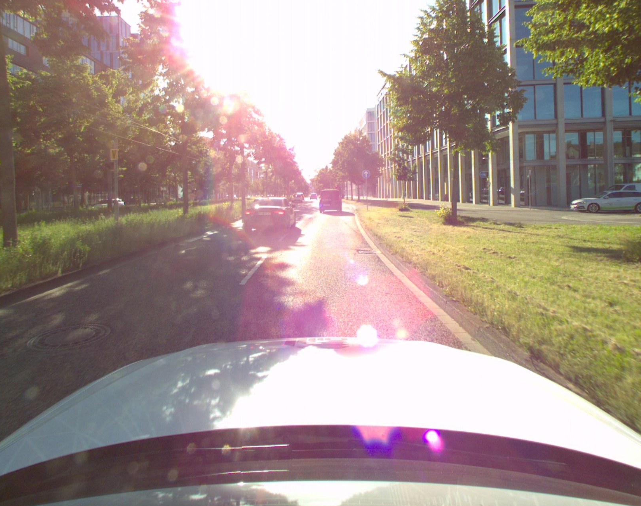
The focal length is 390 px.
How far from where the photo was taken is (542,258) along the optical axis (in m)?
7.89

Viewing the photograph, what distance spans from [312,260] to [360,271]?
1471mm

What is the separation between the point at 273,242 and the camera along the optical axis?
12.1 m

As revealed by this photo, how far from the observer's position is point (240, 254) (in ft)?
32.5

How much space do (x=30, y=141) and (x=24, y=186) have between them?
17.9m

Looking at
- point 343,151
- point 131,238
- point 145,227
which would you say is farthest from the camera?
point 343,151

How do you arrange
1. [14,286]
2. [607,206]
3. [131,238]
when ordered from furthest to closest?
[607,206] → [131,238] → [14,286]

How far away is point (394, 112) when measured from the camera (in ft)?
59.3

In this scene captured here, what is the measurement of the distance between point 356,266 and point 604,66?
5.38m

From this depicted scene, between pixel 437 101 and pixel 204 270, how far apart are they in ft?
39.9

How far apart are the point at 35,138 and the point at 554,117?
40.7m

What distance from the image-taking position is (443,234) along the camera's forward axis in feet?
40.2

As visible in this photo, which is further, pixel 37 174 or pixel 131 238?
pixel 37 174

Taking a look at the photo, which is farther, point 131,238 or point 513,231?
point 513,231

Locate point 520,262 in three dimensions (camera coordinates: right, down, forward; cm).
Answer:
(366, 13, 730)

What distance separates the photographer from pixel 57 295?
5862 millimetres

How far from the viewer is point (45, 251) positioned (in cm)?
692

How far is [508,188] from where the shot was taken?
41337 mm

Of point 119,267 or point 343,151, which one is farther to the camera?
point 343,151

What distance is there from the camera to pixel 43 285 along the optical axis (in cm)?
622

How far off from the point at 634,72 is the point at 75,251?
12.0 m

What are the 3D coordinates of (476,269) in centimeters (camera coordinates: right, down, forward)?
(260, 24, 661)

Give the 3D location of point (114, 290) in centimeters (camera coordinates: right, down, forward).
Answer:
(-327, 57, 620)
